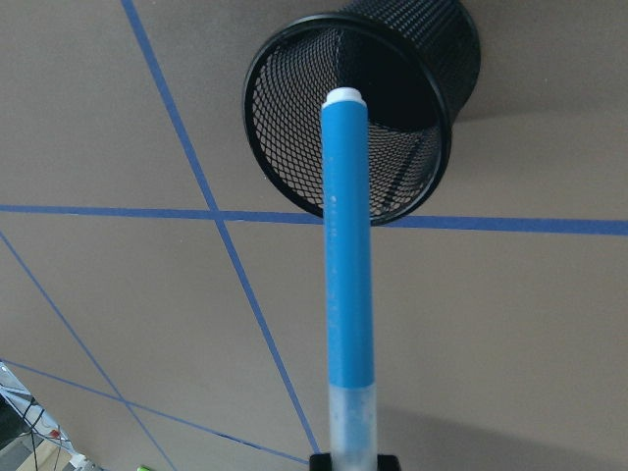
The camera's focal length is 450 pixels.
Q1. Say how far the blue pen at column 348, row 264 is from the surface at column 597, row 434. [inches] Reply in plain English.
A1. The distance from the blue pen at column 348, row 264 to the surface at column 597, row 434 is 13.8 in.

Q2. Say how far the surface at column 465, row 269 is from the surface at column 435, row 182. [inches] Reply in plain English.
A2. The distance from the surface at column 465, row 269 to the surface at column 435, row 182 is 6.3 in.

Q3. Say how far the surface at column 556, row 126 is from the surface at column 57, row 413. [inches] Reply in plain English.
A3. The distance from the surface at column 556, row 126 to the surface at column 57, row 413 is 47.9 in.

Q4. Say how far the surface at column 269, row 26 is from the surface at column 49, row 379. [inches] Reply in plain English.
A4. The distance from the surface at column 269, row 26 to the surface at column 49, row 379 is 36.8 in.

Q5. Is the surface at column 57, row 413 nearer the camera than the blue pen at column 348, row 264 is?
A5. No

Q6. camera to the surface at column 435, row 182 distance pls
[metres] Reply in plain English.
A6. Relative to the camera, the surface at column 435, row 182 sits at a depth of 0.183 m.

